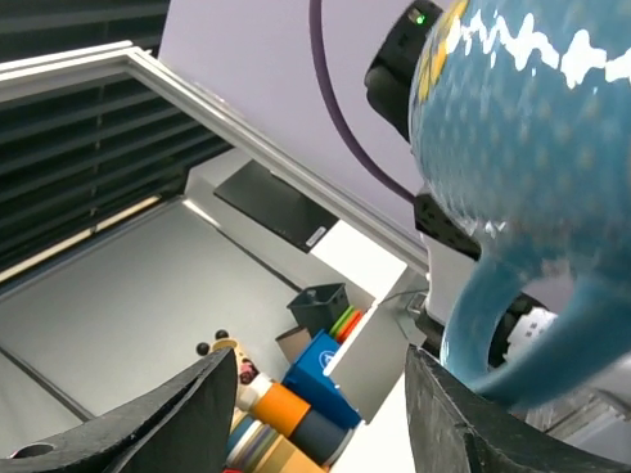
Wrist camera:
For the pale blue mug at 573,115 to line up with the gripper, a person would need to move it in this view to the left.
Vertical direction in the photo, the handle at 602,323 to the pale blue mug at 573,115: up.
